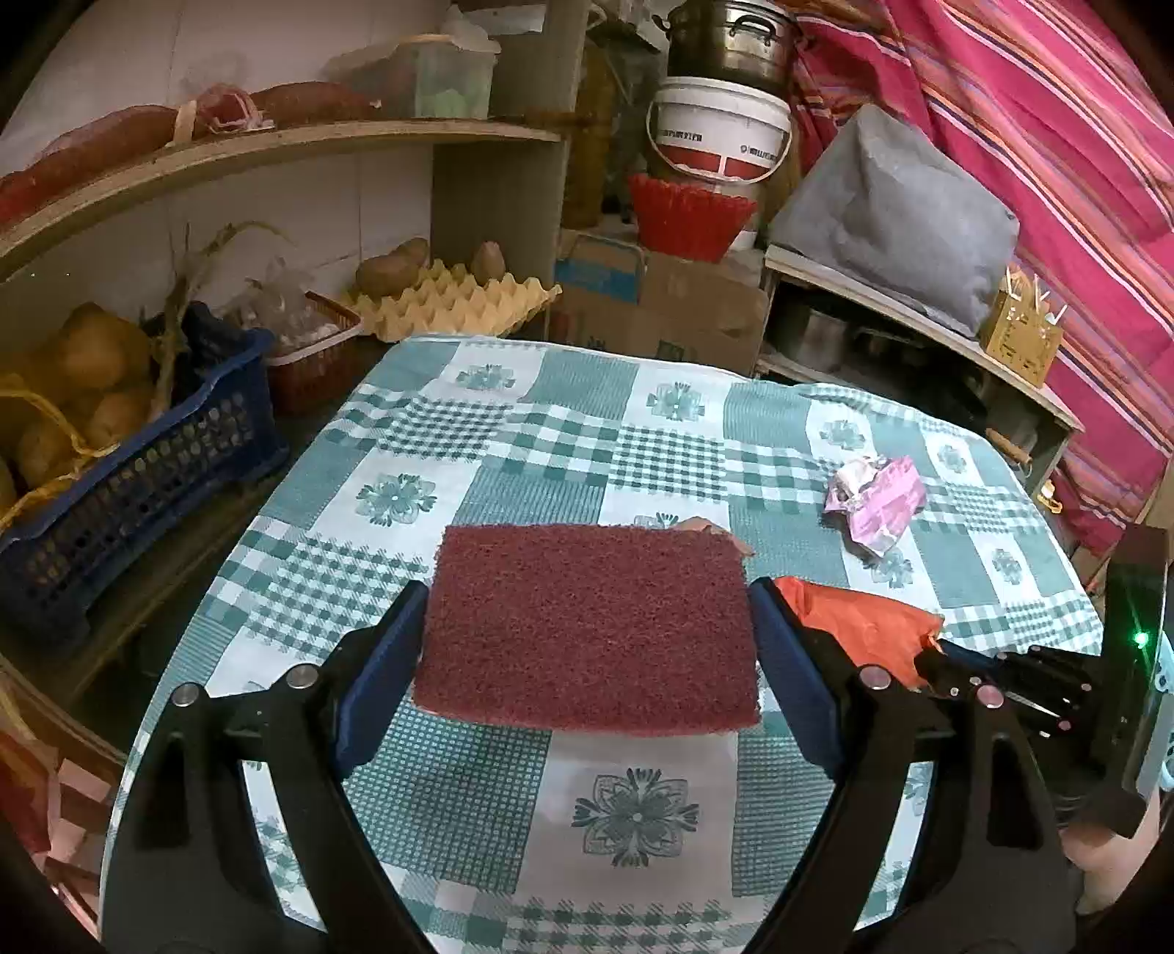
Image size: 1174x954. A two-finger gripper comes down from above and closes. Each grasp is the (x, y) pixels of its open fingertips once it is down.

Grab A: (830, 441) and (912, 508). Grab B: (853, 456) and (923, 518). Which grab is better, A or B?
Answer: B

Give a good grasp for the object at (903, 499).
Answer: [[839, 458], [921, 522]]

